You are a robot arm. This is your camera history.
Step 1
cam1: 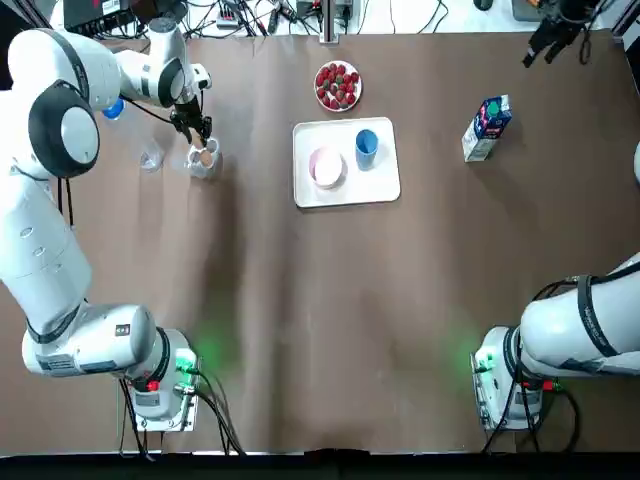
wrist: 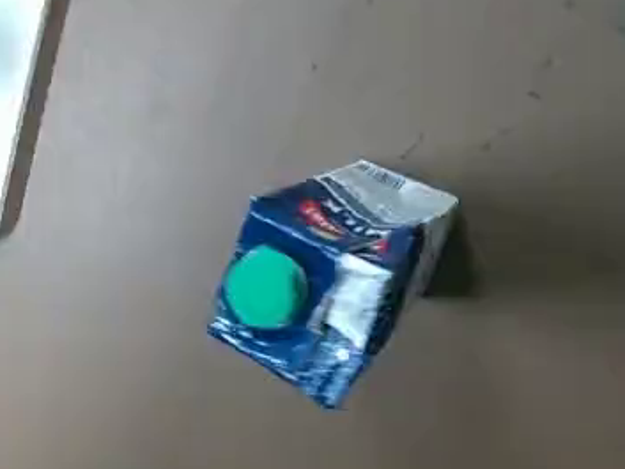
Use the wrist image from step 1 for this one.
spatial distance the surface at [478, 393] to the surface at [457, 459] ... 2 inches
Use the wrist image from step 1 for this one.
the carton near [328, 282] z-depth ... 11 inches
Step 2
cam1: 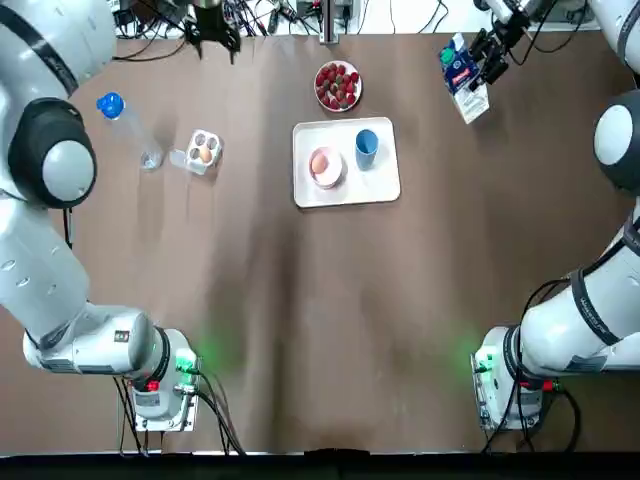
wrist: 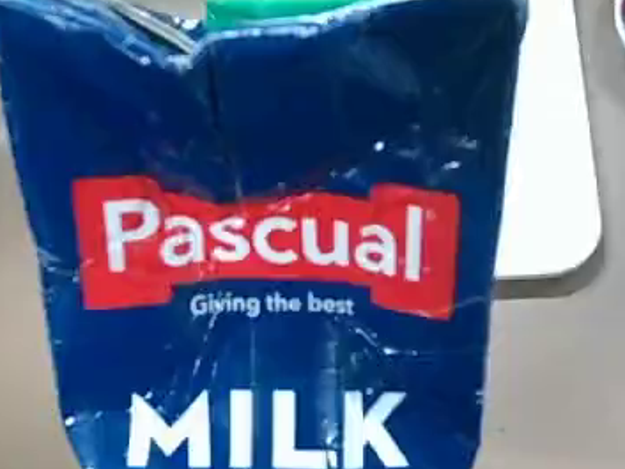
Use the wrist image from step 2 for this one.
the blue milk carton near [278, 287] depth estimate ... 3 inches
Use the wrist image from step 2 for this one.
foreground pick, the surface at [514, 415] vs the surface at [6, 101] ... the surface at [6, 101]
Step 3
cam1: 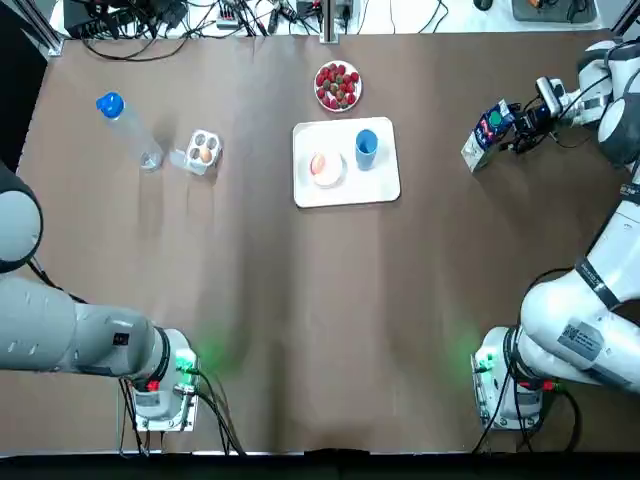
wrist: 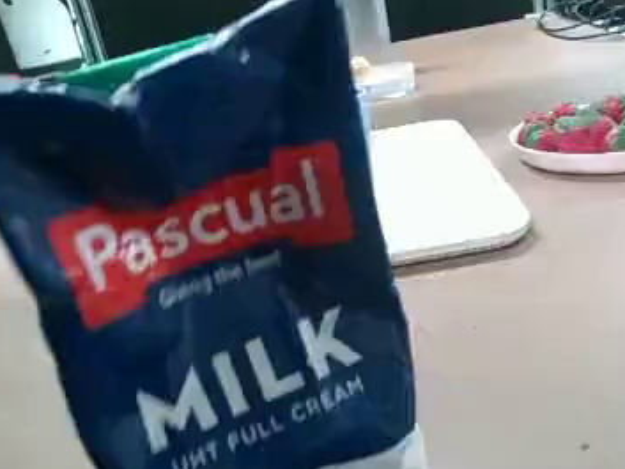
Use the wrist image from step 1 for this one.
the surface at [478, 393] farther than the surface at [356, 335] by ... 7 inches
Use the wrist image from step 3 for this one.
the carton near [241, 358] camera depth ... 5 inches
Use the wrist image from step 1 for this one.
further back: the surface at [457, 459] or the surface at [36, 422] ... the surface at [36, 422]
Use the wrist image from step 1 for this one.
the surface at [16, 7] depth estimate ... 21 inches
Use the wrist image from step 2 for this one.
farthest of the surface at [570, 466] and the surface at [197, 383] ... the surface at [570, 466]
